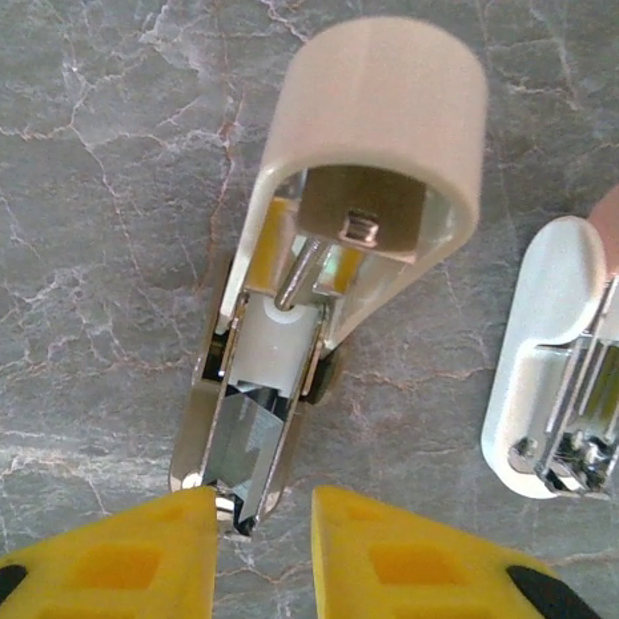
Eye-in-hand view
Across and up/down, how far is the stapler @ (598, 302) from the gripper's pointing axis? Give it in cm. right: 6.0, up: 3.4
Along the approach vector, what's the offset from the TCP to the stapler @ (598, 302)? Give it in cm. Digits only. 1.6
